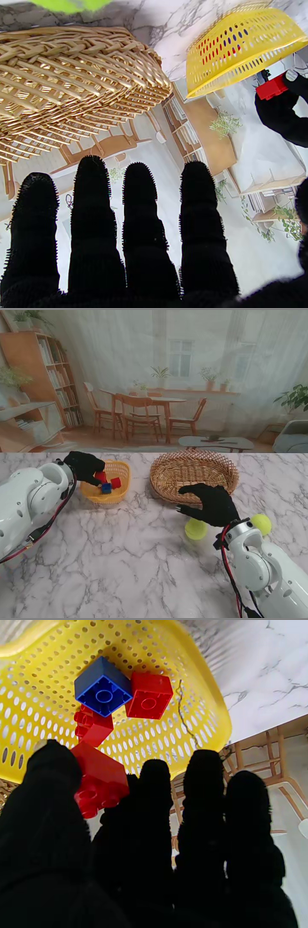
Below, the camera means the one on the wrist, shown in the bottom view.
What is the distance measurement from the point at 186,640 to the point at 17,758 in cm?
15.4

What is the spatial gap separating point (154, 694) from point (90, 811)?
0.11 m

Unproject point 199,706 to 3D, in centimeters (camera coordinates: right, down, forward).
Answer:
(3.7, -5.6, 19.9)

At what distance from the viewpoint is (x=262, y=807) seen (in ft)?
0.39

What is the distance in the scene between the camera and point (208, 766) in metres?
0.12

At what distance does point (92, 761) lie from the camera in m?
0.11

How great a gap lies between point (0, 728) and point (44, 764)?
0.12 metres

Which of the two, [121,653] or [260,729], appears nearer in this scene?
[121,653]

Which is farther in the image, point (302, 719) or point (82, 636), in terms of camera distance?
point (302, 719)

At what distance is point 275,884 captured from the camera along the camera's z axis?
4.03 inches

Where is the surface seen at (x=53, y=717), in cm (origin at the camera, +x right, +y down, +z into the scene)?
(-9.0, -5.0, 20.8)

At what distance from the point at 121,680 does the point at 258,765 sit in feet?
1.83

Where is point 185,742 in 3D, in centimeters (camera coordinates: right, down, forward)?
(2.9, -2.9, 22.0)

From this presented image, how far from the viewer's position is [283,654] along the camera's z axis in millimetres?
210

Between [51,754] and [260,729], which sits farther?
[260,729]

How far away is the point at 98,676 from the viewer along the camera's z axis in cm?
16.0

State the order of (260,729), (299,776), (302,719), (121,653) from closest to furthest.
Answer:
(121,653)
(260,729)
(299,776)
(302,719)

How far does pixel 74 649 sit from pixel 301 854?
600 millimetres

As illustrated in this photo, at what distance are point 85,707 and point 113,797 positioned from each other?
0.11m

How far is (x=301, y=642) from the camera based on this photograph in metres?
0.20

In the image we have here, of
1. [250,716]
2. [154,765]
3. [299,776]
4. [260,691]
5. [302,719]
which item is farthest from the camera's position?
[302,719]

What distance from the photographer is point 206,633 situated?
17.9cm

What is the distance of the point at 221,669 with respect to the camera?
0.694 feet
